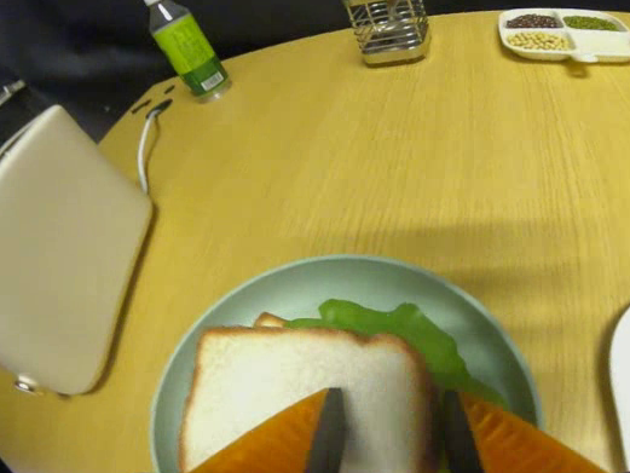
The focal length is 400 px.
(1) From the camera's point of view, is the spot at (204, 117) or the round pale wooden counter at pixel (532, 179) farther away?
[1] the round pale wooden counter at pixel (532, 179)
[2] the spot at (204, 117)
Solution: 2
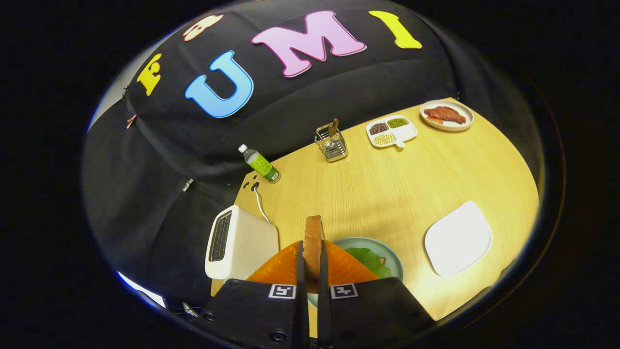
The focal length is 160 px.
(2) From the camera's point of view, is the spot at (188, 202) or the pale green plate at pixel (395, 257) farther away?
[1] the pale green plate at pixel (395, 257)
[2] the spot at (188, 202)
Solution: 2
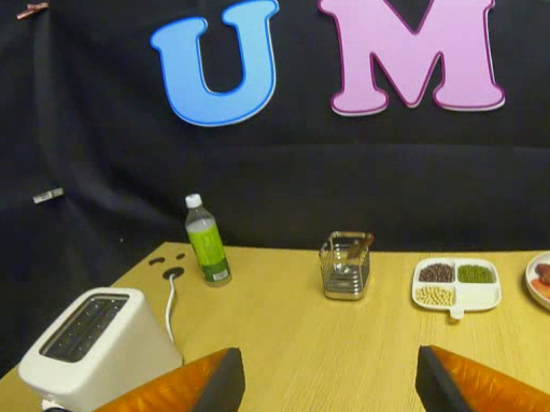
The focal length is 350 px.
(3) From the camera's point of view, is the white toaster at pixel (98, 347) or the wooden table at pixel (335, 344) farther away?
[1] the white toaster
[2] the wooden table
Solution: 2
